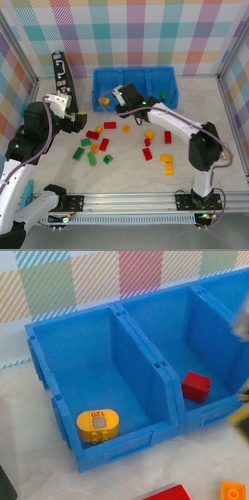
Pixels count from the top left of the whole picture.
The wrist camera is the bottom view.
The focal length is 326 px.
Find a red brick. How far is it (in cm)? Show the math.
Position in the image: (195, 386)
Edges: (191, 401), (200, 374)
Size in the image = sqrt((200 - 191)^2 + (401 - 374)^2) = 28 px
Actual size: about 4.6 cm
Distance = focal length * actual size / size in the image = 326 * 4.6 / 28 = 53.6 cm
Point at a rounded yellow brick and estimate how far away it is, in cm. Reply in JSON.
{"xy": [96, 425], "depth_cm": 48.1}
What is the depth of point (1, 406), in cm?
56.1
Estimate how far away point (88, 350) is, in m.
0.58
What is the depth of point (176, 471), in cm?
47.1
